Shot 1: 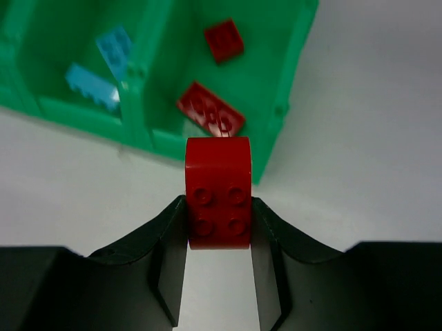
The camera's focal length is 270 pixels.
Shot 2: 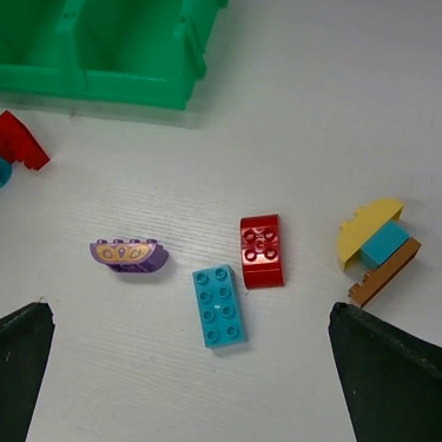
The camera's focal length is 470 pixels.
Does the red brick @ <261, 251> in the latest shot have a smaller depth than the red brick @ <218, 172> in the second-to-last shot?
Nope.
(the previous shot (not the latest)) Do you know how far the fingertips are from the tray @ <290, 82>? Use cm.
Approx. 11.4 cm.
